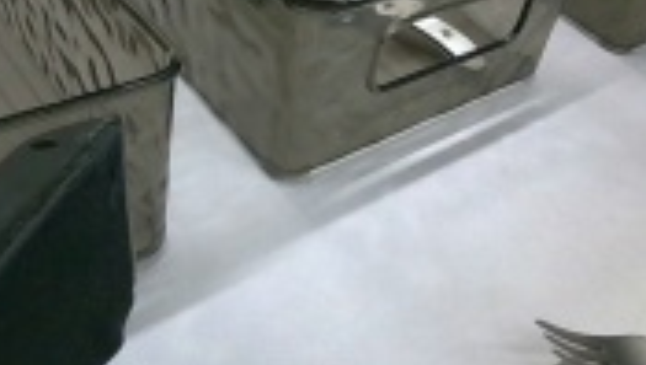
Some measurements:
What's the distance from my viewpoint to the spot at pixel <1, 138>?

approx. 193 millimeters

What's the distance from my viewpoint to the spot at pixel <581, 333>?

approx. 268 millimeters

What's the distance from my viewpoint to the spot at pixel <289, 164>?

approx. 294 millimeters

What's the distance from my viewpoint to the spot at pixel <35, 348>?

approx. 75 millimeters

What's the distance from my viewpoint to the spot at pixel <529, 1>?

approx. 317 millimeters

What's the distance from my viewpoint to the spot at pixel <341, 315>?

approx. 262 millimeters

